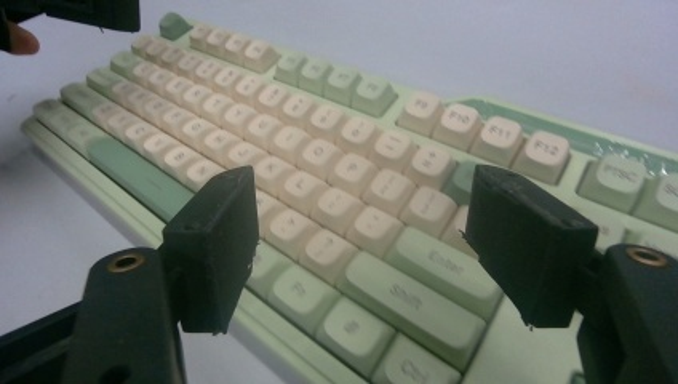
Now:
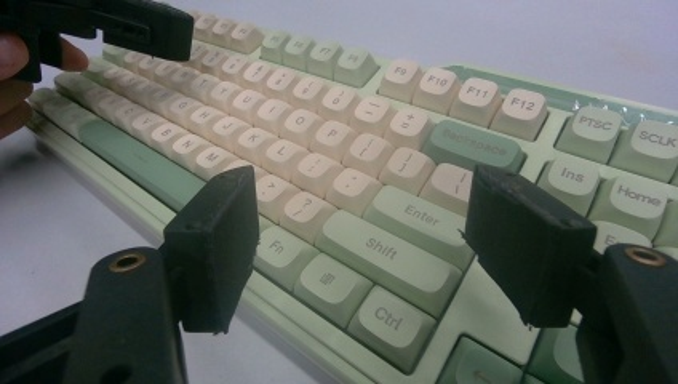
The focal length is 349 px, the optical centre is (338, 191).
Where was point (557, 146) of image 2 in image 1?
[579, 192]
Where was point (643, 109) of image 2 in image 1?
[664, 157]
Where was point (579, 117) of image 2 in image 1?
[604, 165]
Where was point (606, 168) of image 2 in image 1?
[631, 220]
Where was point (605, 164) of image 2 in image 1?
[628, 214]
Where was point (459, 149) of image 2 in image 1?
hidden
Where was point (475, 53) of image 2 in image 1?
[489, 79]
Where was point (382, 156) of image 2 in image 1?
[404, 194]
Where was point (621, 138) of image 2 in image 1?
[645, 189]
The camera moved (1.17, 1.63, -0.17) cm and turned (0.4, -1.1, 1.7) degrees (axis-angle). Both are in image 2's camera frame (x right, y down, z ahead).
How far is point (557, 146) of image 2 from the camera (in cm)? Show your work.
Match in image 1: (579, 192)
Lens distortion: small
Without the rotation = (579, 192) rotated by (-0.4, 1.1, -1.7) degrees = (589, 187)
Shift in y = 187 - 146 = 41 px
Pixels from centre = 187 - 191 = -4 px
Depth = (focal length * move down - pixels from centre * move ahead) / shift = (349 * 1.63 - (-4) * (-0.17)) / 41 = (568.87 - 0.68) / 41 = 568.19 / 41 = 13.9 cm
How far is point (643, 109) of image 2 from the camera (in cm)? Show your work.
Match in image 1: (664, 157)
Lens distortion: small
Without the rotation = (664, 157) rotated by (-0.4, 1.1, -1.7) degrees = (675, 149)
Shift in y = 149 - 109 = 40 px
Pixels from centre = 149 - 191 = -42 px
Depth = (focal length * move down - pixels from centre * move ahead) / shift = (349 * 1.63 - (-42) * (-0.17)) / 40 = (568.87 - 7.14) / 40 = 561.73 / 40 = 14.0 cm
